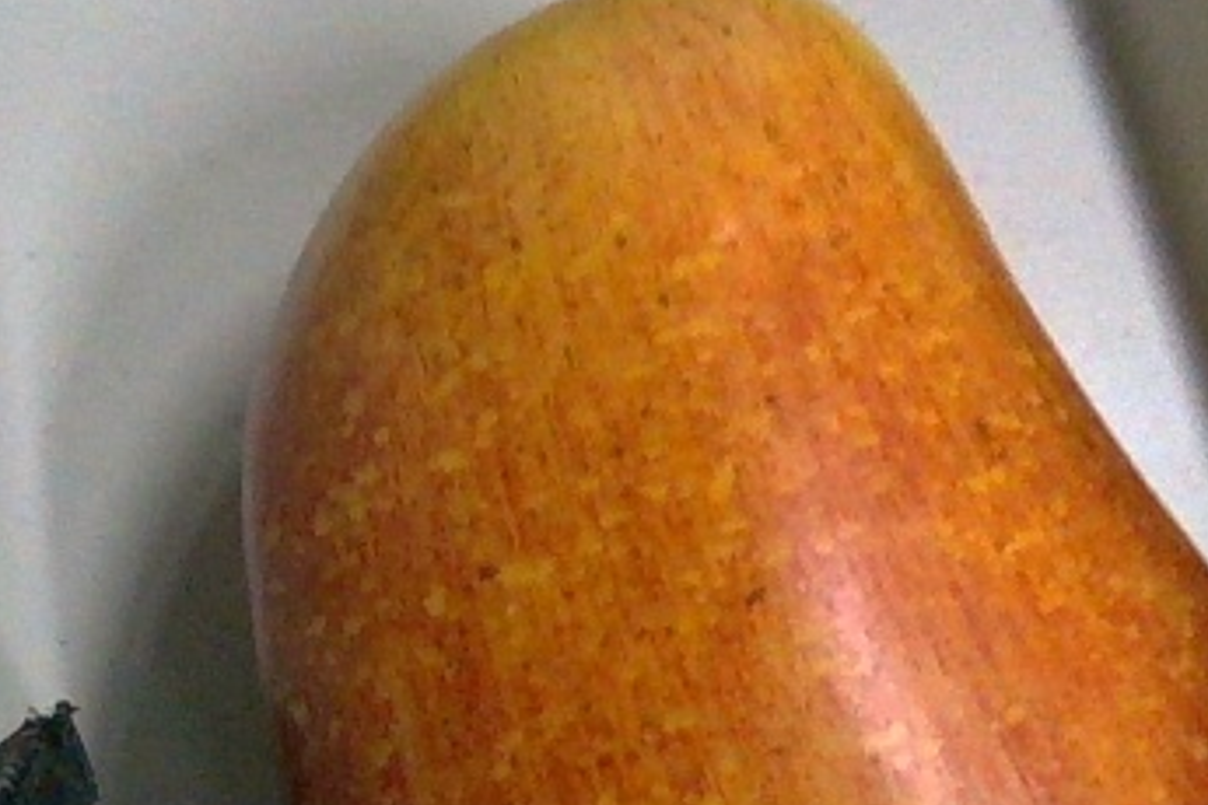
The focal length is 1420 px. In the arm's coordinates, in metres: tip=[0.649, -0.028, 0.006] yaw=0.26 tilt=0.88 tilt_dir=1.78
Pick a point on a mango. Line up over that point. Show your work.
Mango: pixel (782, 705)
Spot straight below the gripper: (665, 767)
Error right in the picture ≈ 0.000 m
Error up in the picture ≈ -0.002 m
Picture right, in the arm's axes = (cos(yaw), sin(yaw)) = (cos(0.26), sin(0.26)) = (0.966, 0.257)
Picture up, in the arm's axes = (-sin(yaw), cos(yaw)) = (-0.257, 0.966)
Move = error right * picture right + error up * picture up = 0.000 * (0.966, 0.257) + (-0.002) * (-0.257, 0.966) = (0.001, -0.002) m
Target = tip + move = (0.649, -0.028) + (0.001, -0.002) = (0.650, -0.030) m
Distance to move = sqrt(0.001^2 + (-0.002)^2) = 0.002 m
Lined up to begin with (within 0.02 m)? 0.002 < 0.02, so yes
